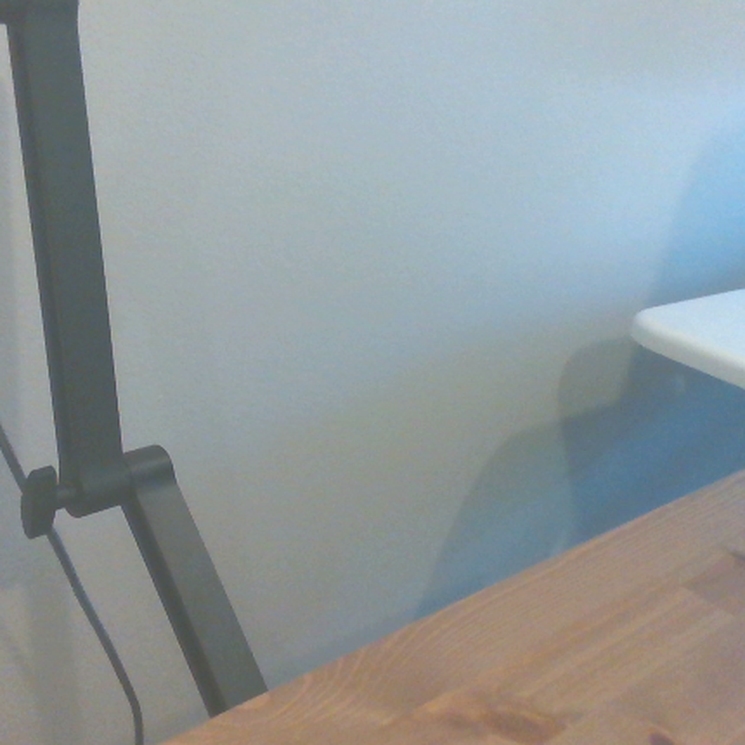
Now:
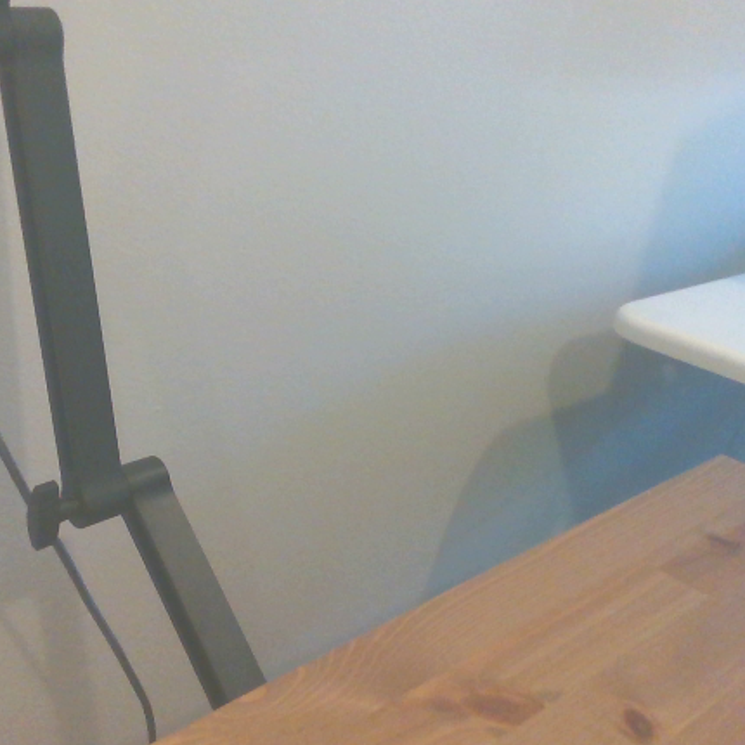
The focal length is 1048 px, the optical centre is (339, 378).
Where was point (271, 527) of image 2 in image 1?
[271, 526]
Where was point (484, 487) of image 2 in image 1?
[489, 493]
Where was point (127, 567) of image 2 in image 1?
[122, 561]
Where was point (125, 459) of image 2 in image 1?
[127, 447]
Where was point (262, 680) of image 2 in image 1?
[264, 686]
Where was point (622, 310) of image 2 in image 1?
[640, 317]
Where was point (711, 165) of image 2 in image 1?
[732, 172]
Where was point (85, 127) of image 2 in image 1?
[98, 98]
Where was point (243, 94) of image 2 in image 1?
[263, 73]
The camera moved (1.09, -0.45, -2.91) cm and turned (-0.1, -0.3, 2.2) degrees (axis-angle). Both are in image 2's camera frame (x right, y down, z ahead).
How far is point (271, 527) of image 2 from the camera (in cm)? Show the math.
Same point in image 1: (271, 526)
Lens distortion: small
Without the rotation = (271, 526) rotated by (0.1, 0.3, -2.2) degrees = (282, 526)
Disparity in x = 282 - 271 = 11 px
Pixels from centre = 282 - 339 = -57 px
Depth = (focal length × move right - pixels from centre × move ahead) / disparity = (1048 × 1.09 - (-57) × (-2.91)) / 11 = (1142.32 - 165.87) / 11 = 976.45 / 11 = 88.8 cm
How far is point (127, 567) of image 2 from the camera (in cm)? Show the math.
Same point in image 1: (122, 561)
Lens distortion: small
Without the rotation = (122, 561) rotated by (0.1, 0.3, -2.2) degrees = (135, 567)
Disparity in x = 135 - 127 = 8 px, too small to triangulate
Depth by eye ≈ 77.5 cm
